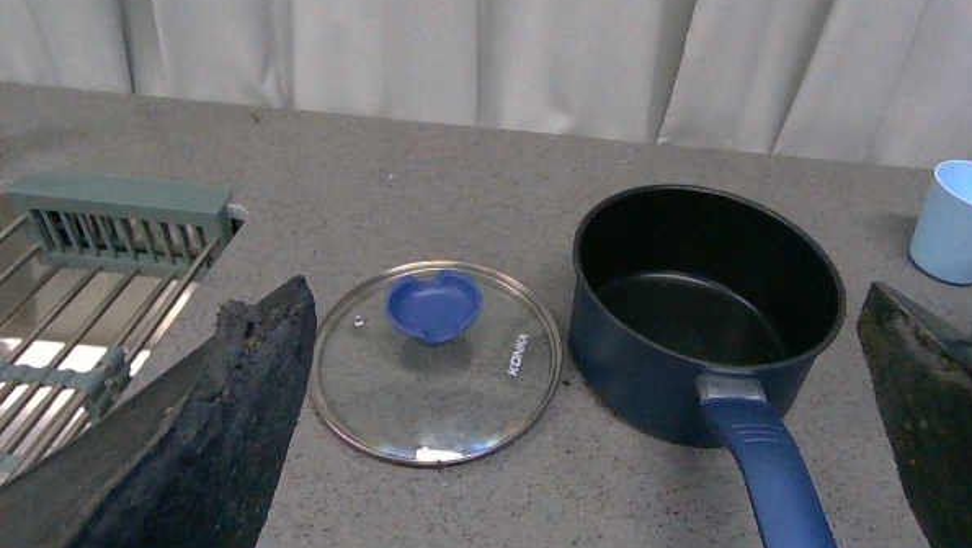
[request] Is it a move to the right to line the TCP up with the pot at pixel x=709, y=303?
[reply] Yep.
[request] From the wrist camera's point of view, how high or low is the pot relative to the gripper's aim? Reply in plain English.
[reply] That's 265 mm down, gripper frame.
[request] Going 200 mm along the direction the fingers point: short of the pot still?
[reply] Yep.
